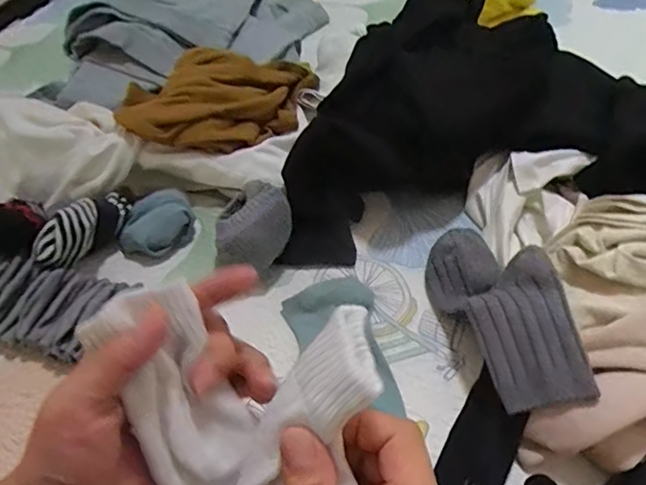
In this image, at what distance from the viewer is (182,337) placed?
310 mm

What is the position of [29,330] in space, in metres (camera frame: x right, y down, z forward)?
(-0.292, 0.088, 0.527)

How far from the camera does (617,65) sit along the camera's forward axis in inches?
33.17

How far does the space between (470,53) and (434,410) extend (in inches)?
16.17

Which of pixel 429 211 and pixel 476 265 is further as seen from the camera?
pixel 429 211

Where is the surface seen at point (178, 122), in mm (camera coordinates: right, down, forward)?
(-168, -140, 615)

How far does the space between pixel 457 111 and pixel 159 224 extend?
37.7 centimetres

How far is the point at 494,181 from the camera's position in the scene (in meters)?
0.62

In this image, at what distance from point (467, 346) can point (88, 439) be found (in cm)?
36.5

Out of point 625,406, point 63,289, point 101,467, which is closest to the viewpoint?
point 101,467

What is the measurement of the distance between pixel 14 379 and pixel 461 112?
22.40 inches

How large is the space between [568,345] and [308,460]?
27.8 centimetres

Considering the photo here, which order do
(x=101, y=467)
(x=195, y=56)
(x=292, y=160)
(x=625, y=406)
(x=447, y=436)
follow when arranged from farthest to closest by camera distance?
(x=195, y=56)
(x=292, y=160)
(x=447, y=436)
(x=625, y=406)
(x=101, y=467)

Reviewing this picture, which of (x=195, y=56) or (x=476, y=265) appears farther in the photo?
(x=195, y=56)

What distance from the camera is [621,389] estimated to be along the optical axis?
0.42 m

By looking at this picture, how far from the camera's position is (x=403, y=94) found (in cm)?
63.2

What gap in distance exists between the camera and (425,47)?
0.63 meters

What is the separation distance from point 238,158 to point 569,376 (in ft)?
1.40

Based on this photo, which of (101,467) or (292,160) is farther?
(292,160)

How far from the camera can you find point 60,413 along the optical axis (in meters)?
0.27

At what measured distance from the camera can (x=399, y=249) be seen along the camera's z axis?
24.11 inches

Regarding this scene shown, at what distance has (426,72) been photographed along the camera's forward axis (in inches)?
24.66

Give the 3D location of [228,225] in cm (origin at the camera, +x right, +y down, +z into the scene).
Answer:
(-9.9, -1.8, 55.9)
